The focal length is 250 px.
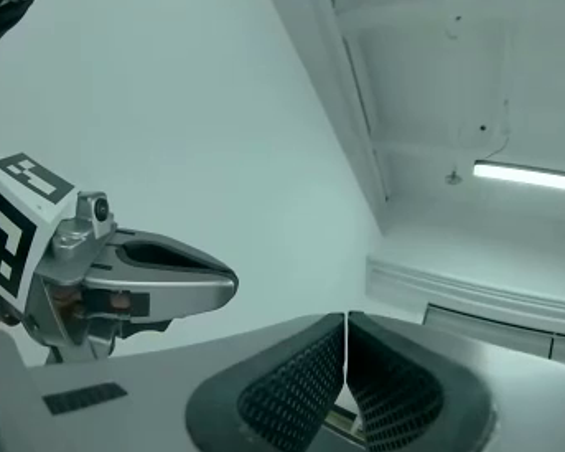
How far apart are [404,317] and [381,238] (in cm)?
113.4

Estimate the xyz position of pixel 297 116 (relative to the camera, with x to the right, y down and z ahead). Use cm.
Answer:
(7.7, -70.9, 153.1)

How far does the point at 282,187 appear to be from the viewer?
155.7 centimetres

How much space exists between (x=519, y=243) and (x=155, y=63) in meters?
3.778

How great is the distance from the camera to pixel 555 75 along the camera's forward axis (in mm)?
1016

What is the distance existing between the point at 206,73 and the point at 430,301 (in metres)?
3.392

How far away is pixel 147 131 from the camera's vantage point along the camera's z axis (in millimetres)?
881

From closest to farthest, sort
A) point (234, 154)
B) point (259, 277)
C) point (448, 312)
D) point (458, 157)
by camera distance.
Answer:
point (234, 154), point (259, 277), point (458, 157), point (448, 312)

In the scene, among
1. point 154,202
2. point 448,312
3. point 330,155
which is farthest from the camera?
point 448,312

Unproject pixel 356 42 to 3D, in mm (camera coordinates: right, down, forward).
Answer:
(636, -1760, 1926)

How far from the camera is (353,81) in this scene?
7.015 feet

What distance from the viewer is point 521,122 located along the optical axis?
5.124 ft

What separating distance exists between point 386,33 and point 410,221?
8.070 ft

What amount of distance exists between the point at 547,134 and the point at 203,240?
3047mm

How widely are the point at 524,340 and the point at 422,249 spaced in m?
1.826

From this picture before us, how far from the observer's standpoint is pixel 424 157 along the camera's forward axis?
8.555 feet

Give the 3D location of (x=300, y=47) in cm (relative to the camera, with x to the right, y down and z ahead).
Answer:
(8.4, -142.0, 170.4)

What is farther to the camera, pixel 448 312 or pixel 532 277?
pixel 448 312

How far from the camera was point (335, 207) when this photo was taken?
6.997 ft

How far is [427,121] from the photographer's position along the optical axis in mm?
2250

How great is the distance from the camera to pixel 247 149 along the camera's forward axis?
128.3cm

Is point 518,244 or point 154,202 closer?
point 154,202

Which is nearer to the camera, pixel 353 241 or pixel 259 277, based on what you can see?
pixel 259 277
